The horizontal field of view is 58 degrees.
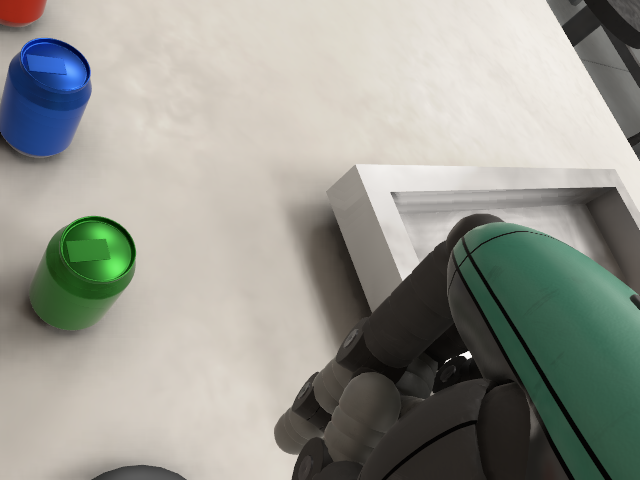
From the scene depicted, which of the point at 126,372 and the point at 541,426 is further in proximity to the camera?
the point at 126,372

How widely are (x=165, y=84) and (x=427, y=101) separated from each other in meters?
0.39

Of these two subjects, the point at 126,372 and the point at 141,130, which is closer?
the point at 126,372

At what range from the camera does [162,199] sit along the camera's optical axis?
0.49 meters

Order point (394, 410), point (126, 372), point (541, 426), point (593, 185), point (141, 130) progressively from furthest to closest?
point (593, 185) → point (141, 130) → point (126, 372) → point (394, 410) → point (541, 426)

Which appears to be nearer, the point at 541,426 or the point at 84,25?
the point at 541,426

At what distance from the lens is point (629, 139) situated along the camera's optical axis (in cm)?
312.0

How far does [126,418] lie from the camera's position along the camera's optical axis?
0.40m

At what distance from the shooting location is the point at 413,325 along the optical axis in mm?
149

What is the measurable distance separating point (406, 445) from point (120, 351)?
14.07 inches

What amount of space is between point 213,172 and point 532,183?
0.39 m

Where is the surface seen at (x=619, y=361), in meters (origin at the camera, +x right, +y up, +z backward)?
(0.044, -0.018, -0.085)

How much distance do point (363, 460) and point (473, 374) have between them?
0.153 ft

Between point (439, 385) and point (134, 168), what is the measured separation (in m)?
0.38

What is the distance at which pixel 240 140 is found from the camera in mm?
576

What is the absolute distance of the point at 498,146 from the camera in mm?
856

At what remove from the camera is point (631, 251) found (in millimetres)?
822

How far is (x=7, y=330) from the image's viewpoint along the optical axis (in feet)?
1.26

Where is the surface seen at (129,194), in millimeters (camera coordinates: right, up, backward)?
(-157, 38, -480)

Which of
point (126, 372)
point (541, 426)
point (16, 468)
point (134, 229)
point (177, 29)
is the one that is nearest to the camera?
point (541, 426)

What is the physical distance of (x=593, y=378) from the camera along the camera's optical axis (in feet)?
0.28

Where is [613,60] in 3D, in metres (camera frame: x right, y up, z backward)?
(1.963, 1.201, -3.886)

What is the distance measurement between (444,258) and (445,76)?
778 mm
